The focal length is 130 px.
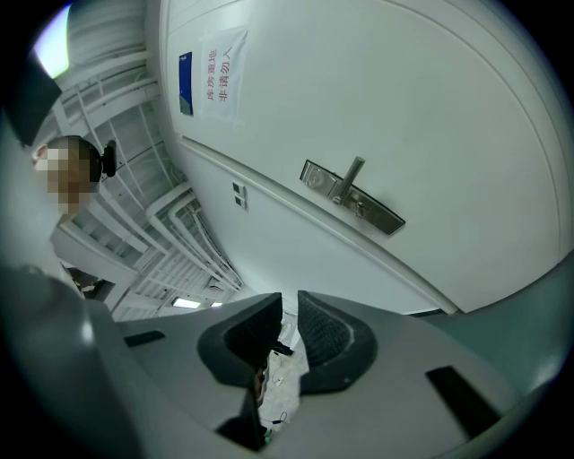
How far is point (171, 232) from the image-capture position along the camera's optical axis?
135.2 cm

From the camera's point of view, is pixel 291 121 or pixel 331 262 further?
pixel 331 262

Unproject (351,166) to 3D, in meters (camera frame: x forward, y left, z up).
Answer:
(0.343, -0.176, 0.171)

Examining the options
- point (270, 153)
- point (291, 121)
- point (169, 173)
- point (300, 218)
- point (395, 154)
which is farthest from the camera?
point (169, 173)

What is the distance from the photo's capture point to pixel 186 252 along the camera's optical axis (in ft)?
5.591

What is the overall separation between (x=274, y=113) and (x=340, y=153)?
23.2 centimetres

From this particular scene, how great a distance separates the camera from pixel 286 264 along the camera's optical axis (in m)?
1.227

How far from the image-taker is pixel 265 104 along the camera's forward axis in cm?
33.0

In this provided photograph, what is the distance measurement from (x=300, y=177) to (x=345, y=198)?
17.1 centimetres

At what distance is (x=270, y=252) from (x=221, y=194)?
0.636 metres

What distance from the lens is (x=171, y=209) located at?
1188 millimetres

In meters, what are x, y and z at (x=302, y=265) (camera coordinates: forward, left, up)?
(1.064, -0.116, -0.308)

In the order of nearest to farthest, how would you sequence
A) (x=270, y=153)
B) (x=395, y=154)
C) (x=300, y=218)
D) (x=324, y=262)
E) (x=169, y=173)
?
1. (x=395, y=154)
2. (x=270, y=153)
3. (x=300, y=218)
4. (x=324, y=262)
5. (x=169, y=173)

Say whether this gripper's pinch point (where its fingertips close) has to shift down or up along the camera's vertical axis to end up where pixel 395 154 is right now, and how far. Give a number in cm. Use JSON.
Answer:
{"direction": "up", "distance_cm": 23.1}

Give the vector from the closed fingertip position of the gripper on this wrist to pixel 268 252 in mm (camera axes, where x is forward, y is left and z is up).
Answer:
(1132, 174, -179)

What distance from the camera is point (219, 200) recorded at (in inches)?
41.01

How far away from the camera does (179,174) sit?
1.137m

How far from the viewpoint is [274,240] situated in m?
1.008

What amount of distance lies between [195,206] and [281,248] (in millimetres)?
1200

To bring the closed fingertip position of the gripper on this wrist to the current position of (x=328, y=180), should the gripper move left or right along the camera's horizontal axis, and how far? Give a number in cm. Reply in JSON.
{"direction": "right", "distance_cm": 13.4}

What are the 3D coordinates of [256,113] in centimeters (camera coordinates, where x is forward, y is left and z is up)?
(36.3, 10.2, 37.3)

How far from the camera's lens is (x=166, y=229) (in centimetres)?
121.3

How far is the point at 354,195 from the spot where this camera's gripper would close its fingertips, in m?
0.387

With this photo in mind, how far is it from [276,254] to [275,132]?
95.2 centimetres

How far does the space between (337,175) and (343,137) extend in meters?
0.112

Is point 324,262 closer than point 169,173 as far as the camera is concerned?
Yes

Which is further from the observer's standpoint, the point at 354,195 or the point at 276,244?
the point at 276,244
